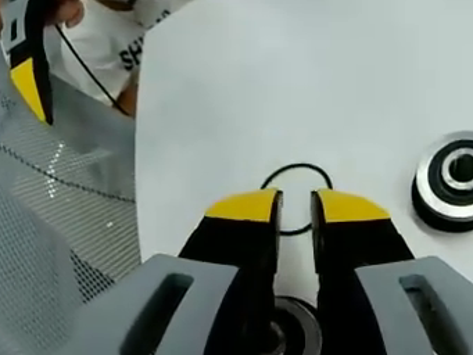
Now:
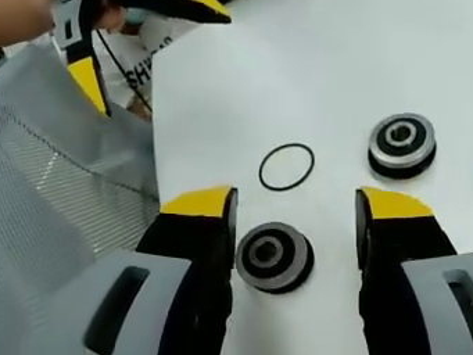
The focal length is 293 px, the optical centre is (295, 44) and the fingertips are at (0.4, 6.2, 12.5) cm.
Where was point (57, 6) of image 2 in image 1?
[6, 5]
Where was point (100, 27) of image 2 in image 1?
[58, 20]
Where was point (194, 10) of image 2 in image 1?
out of view
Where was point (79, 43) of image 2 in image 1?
[23, 44]
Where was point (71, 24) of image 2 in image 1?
[17, 23]
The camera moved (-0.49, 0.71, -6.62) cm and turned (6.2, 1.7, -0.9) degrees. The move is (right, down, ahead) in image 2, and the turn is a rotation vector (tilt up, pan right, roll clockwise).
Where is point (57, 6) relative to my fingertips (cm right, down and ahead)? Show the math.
Match in image 1: (6, 5)
Lens distortion: too large to triangulate
Estimated depth ~ 19.6 cm
Right of the camera ~ -21.2 cm
Down from the camera ~ -3.4 cm
From the fingertips = (right, down, depth) - fingertips = (-21.2, -3.4, 19.6) - (0.4, 6.2, 12.5) = (-21.6, -9.6, 7.1) cm
Is that point where the fingertips would close? no
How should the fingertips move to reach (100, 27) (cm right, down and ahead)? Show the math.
Match in image 1: (58, 20)
Lens distortion: too large to triangulate
Estimated depth ~ 25.6 cm
Right of the camera ~ -20.3 cm
Down from the camera ~ -1.8 cm
From the fingertips = (right, down, depth) - fingertips = (-20.3, -1.8, 25.6) - (0.4, 6.2, 12.5) = (-20.7, -8.0, 13.1) cm
Is that point where the fingertips would close? no
